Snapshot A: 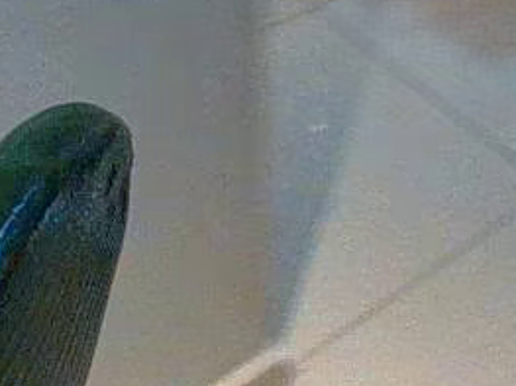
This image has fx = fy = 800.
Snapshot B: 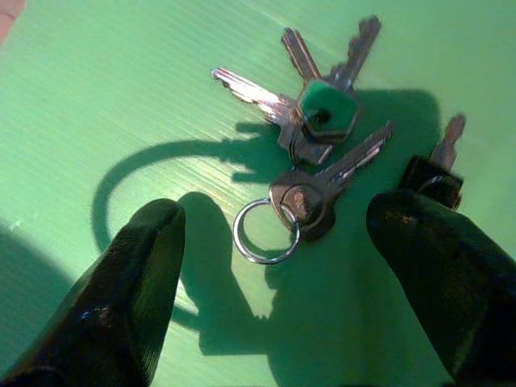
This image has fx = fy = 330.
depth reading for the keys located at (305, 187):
10.6 centimetres
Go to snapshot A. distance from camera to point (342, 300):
93.4 centimetres
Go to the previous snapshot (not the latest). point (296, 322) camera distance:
92.2 centimetres
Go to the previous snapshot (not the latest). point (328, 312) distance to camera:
92.7 centimetres
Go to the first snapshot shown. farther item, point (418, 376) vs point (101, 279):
point (418, 376)
